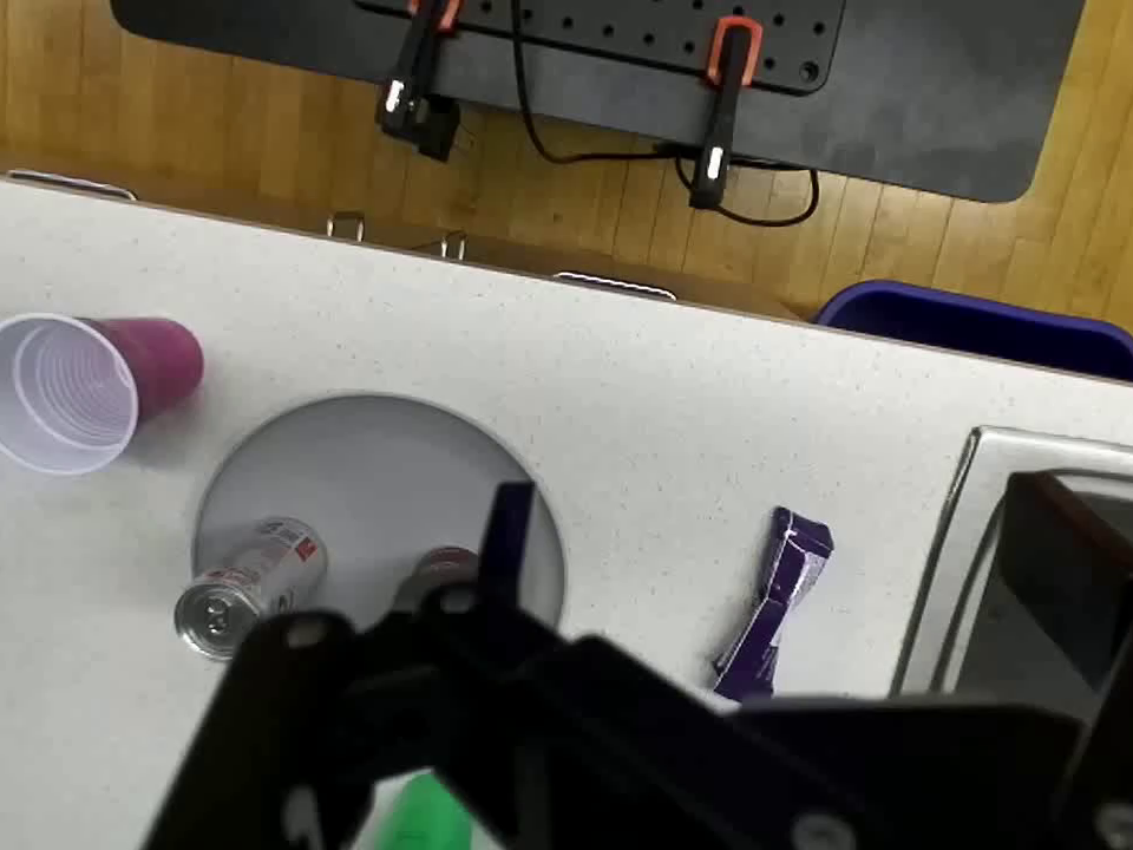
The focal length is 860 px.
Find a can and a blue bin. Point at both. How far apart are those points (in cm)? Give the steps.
Can: at (262, 580), depth ≈ 52.9 cm
Blue bin: at (881, 308), depth ≈ 97.0 cm
Difference in the image plane ≈ 56.4 cm
Depth difference = 97.0 - 52.9 = 44.1 cm
Straight-line distance = √(difference in the image plane² + depth difference²) = √(56.4² + 44.1²) = 71.6 cm
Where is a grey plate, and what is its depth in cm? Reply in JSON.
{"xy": [367, 464], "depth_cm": 60.1}
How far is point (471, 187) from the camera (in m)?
1.398
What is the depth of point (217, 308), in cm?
58.0
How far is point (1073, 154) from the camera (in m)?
1.360
